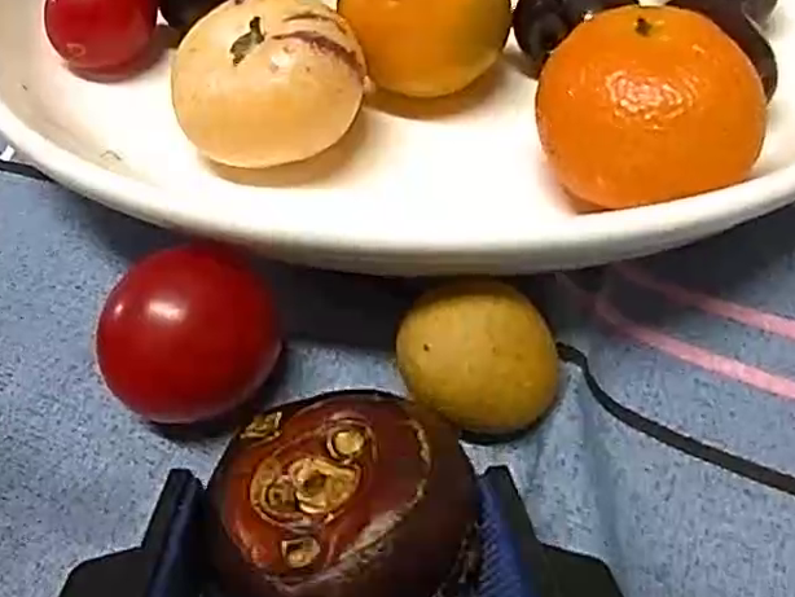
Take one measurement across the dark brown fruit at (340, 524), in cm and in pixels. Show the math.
Physical size ≈ 3.8 cm
Opposite edges: (213, 530), (477, 519)
Size in pixels = √((477 − 213)² + (530 − 519)²) = 264 px
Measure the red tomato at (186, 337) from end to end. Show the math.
Physical size ≈ 3.2 cm
Opposite edges: (94, 349), (280, 325)
Size in pixels = √((280 − 94)² + (349 − 325)²) = 188 px
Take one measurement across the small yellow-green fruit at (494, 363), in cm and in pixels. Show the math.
Physical size ≈ 2.8 cm
Opposite edges: (411, 306), (553, 404)
Size in pixels = √((553 − 411)² + (404 − 306)²) = 173 px
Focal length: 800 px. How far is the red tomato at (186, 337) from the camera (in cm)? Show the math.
Distance from the camera = focal length × physical size ÷ size in pixels = 800 × 3.2 ÷ 188 = 13.6 cm
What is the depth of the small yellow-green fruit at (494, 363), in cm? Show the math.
Distance from the camera = focal length × physical size ÷ size in pixels = 800 × 2.8 ÷ 173 = 12.9 cm
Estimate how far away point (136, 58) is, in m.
0.202
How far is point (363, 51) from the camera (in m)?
0.167
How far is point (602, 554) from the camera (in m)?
0.113
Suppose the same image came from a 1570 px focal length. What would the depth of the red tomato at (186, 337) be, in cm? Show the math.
Distance from the camera = focal length × physical size ÷ size in pixels = 1570 × 3.2 ÷ 188 = 26.7 cm
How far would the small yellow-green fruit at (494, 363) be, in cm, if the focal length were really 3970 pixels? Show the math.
Distance from the camera = focal length × physical size ÷ size in pixels = 3970 × 2.8 ÷ 173 = 64.3 cm
